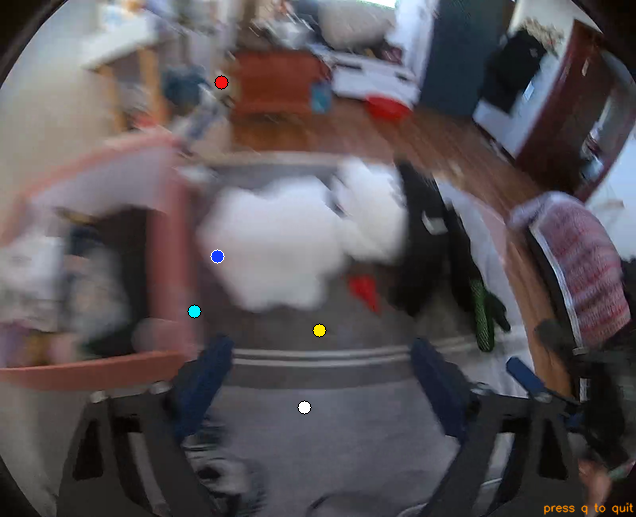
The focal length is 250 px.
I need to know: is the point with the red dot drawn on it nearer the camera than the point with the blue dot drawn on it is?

no

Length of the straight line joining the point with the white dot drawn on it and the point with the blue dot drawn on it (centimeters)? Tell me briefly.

Roughly 20.4 cm.

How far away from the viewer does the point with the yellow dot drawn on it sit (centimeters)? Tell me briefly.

Its depth is about 29.1 cm.

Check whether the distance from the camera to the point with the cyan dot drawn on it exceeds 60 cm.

no

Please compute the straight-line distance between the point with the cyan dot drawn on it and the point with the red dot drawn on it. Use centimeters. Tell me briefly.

Looks like 103.9 cm.

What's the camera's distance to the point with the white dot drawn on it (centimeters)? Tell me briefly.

Estimated at 24.1 cm.

